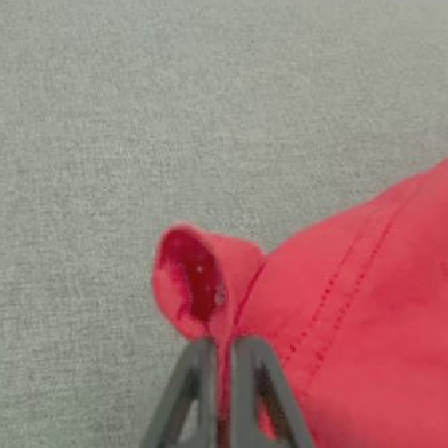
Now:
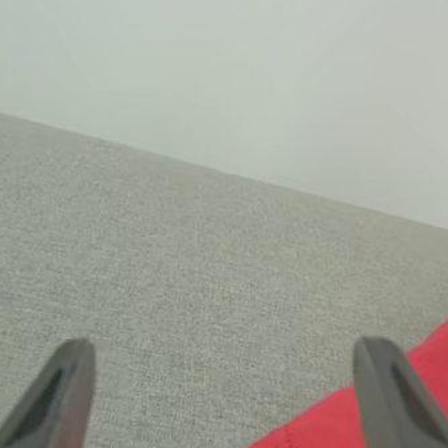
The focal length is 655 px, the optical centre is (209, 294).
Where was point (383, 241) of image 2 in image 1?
[280, 26]
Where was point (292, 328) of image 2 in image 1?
[193, 191]
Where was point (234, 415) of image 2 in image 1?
[146, 343]
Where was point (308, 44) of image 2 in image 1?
out of view
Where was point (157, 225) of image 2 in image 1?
out of view
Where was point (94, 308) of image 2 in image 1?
out of view
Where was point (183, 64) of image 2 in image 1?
out of view
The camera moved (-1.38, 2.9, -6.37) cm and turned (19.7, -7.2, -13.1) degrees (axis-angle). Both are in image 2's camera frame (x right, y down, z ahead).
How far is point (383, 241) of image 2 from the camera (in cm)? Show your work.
Match in image 1: (280, 26)
Lens distortion: small
With the camera's turn undone = (280, 26) rotated by (-19.7, 7.2, 13.1) degrees = (389, 290)
Shift in y = 290 - 241 = 49 px
Pixels from centre = 290 - 294 = -4 px
Depth = (focal length × move down - pixels from centre × move ahead) / shift = (655 × 2.9 - (-4) × (-6.37)) / 49 = (1899.5 - 25.48) / 49 = 1874.02 / 49 = 38.2 cm
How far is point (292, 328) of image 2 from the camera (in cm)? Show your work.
Match in image 1: (193, 191)
Lens distortion: small
With the camera's turn undone = (193, 191) rotated by (-19.7, 7.2, 13.1) degrees = (274, 426)
Shift in y = 426 - 328 = 98 px
Pixels from centre = 426 - 294 = 132 px
Depth = (focal length × move down - pixels from centre × move ahead) / shift = (655 × 2.9 - 132 × (-6.37)) / 98 = (1899.5 - (-840.84)) / 98 = 2740.34 / 98 = 28.0 cm
